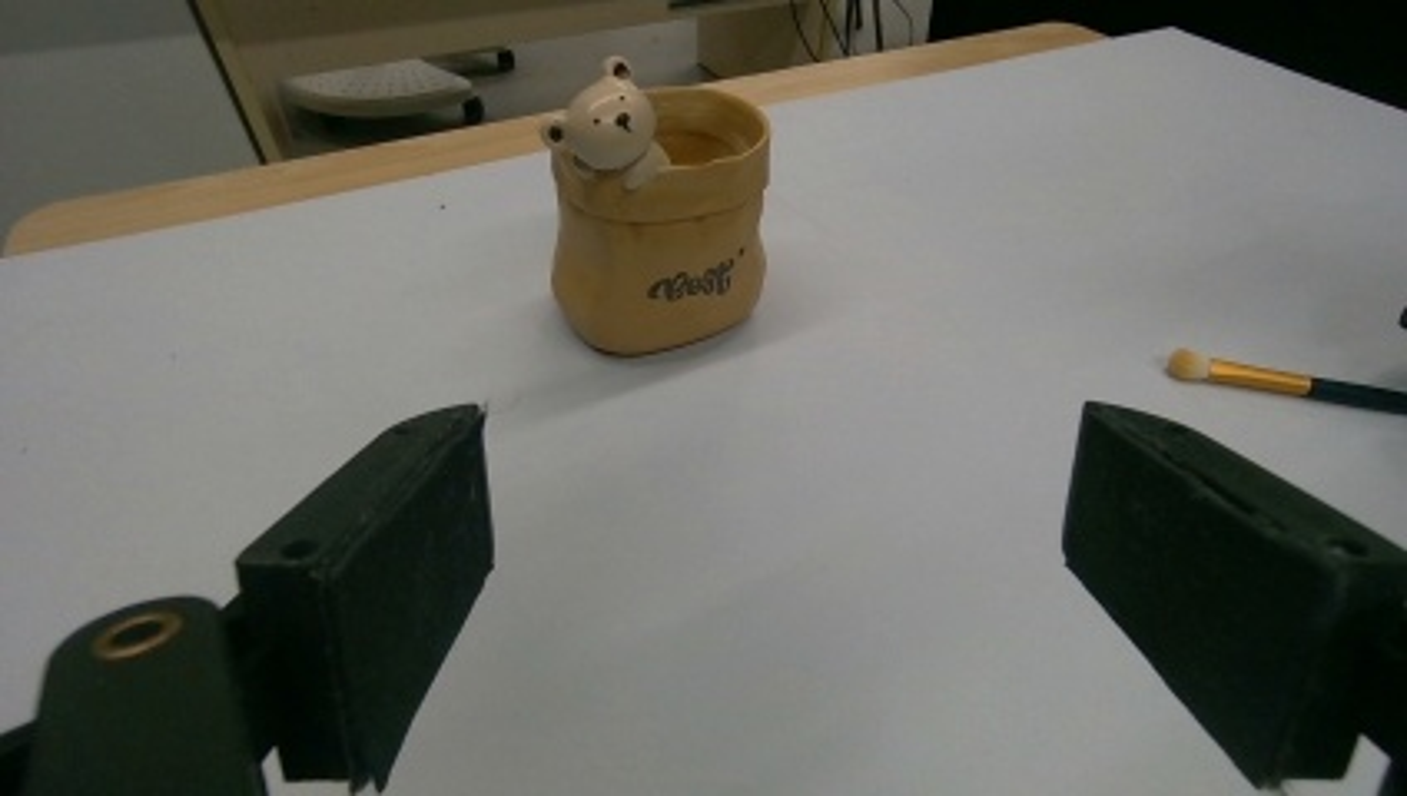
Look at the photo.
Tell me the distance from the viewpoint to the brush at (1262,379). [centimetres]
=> About 27.2 cm.
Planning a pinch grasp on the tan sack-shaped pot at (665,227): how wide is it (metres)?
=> About 0.073 m.
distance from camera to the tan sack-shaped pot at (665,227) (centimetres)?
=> About 24.6 cm.
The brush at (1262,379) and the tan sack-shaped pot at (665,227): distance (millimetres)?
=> About 233 mm.
